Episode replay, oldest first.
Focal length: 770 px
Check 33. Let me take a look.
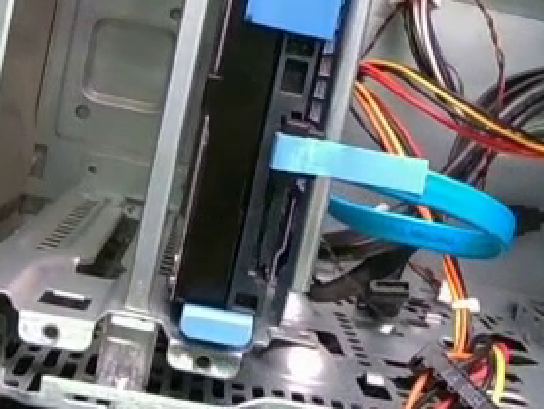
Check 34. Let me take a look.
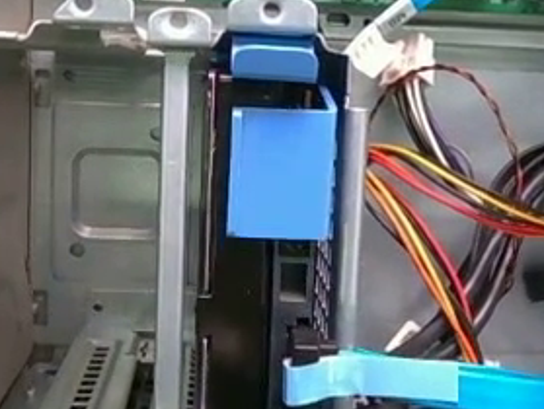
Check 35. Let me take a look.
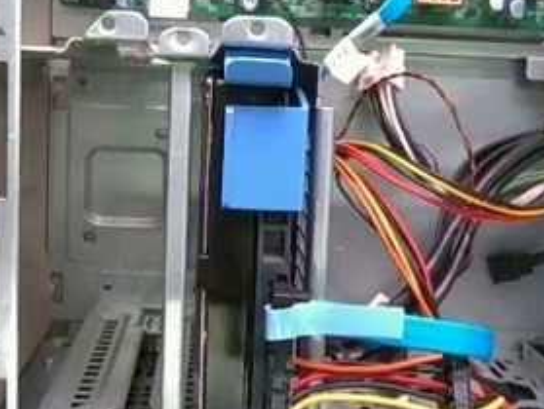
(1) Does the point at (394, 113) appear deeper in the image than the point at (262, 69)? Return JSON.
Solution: {"answer": true}
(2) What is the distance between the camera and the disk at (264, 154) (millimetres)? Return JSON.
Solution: {"answer_mm": 193}
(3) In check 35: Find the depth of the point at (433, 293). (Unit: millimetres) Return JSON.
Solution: {"answer_mm": 291}
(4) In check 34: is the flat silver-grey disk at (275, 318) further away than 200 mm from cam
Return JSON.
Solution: {"answer": false}
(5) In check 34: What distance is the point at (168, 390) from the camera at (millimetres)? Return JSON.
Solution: {"answer_mm": 163}
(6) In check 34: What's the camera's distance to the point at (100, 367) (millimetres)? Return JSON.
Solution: {"answer_mm": 276}
